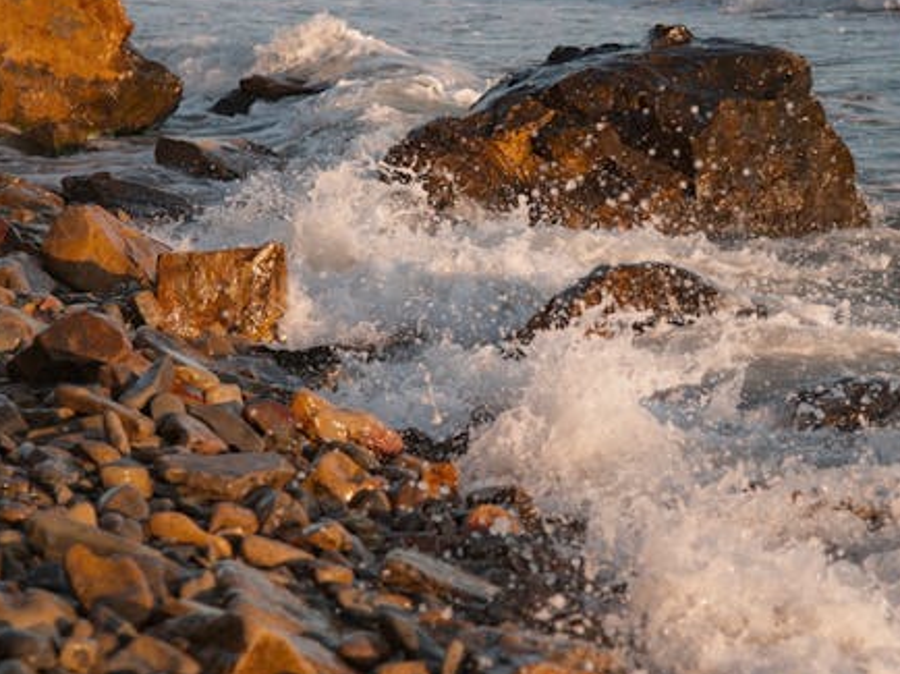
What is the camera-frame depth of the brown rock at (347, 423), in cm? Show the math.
Edges: (290, 407), (402, 451)
Physical size across the view ≈ 36.9 cm
Size in pixels = √((402 − 290)² + (451 − 407)²) = 120 px
Focal length ≈ 1480 px
Depth = focal length × physical size ÷ size in pixels = 1480 × 36.9 ÷ 120 = 455.1 cm
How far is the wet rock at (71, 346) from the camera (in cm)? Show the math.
Edges: (25, 380), (119, 323)
Physical size across the view ≈ 32.9 cm
Size in pixels = √((119 − 25)² + (380 − 323)²) = 110 px
Depth = focal length × physical size ÷ size in pixels = 1480 × 32.9 ÷ 110 = 442.7 cm
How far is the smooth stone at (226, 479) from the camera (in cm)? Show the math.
Edges: (158, 476), (294, 475)
Physical size across the view ≈ 35.3 cm
Size in pixels = √((294 − 158)² + (476 − 475)²) = 136 px
Depth = focal length × physical size ÷ size in pixels = 1480 × 35.3 ÷ 136 = 384.1 cm
